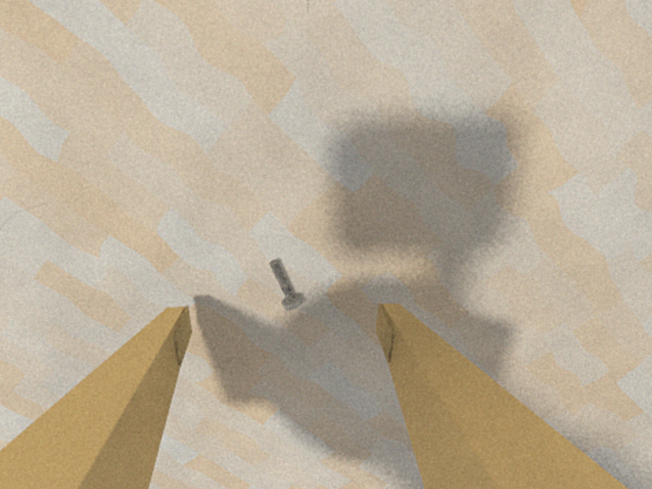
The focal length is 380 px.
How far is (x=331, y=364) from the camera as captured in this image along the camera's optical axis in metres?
0.15

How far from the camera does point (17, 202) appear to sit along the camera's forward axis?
0.11 m

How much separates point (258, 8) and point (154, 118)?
0.04 m

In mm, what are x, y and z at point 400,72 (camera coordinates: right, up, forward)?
(20, 47, 111)

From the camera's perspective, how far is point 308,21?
103 mm

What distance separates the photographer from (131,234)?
0.12 meters

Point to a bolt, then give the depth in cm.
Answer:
(290, 296), 13.1 cm

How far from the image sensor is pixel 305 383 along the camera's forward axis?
0.15 m

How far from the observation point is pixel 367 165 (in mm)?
121

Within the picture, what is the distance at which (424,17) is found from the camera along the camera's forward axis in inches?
4.20

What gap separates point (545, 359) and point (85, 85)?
0.611 ft

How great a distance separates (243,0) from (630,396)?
0.21 metres

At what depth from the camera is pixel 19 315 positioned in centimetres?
12.7

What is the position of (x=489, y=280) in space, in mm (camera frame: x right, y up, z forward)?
(56, -13, 143)
